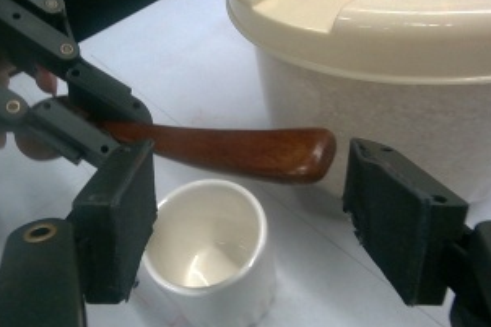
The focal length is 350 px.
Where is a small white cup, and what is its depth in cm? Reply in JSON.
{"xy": [208, 261], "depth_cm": 22.1}
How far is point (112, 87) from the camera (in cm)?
14.3
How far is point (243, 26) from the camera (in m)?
0.172
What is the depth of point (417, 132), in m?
0.157
